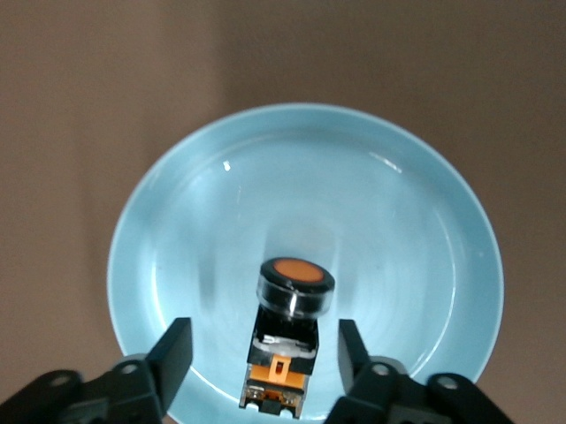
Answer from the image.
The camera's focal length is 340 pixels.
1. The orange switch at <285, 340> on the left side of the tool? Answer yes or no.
no
